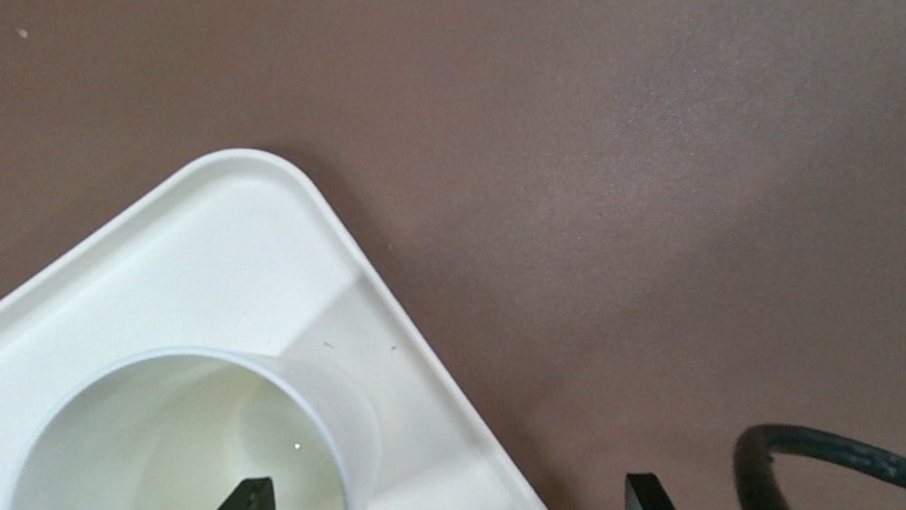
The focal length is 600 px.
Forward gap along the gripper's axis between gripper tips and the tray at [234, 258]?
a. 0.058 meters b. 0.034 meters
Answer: a
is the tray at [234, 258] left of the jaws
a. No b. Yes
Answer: b
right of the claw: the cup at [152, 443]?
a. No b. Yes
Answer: a
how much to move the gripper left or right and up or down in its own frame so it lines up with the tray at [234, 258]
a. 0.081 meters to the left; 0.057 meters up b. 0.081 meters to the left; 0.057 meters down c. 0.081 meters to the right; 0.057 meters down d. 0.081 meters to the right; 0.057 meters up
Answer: a
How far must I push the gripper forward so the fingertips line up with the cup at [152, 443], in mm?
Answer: 11 millimeters
